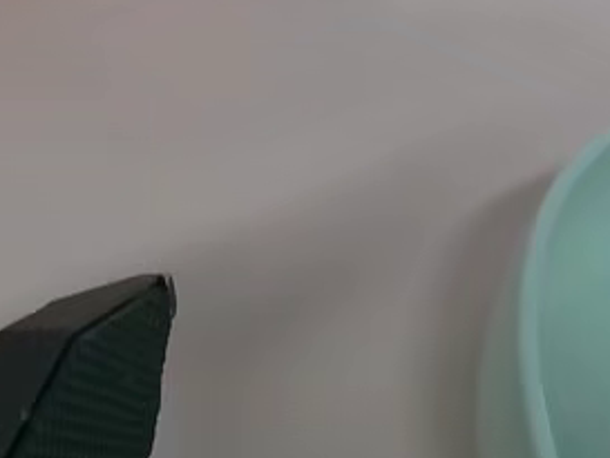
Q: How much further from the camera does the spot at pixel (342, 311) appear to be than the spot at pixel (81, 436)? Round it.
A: 11 cm
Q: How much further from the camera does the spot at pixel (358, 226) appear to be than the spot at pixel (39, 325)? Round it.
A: 11 cm
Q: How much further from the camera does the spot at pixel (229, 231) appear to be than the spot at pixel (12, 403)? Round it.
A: 11 cm
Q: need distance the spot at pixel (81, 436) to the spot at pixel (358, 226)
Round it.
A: 12 cm
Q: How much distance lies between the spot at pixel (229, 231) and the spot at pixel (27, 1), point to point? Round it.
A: 7 cm
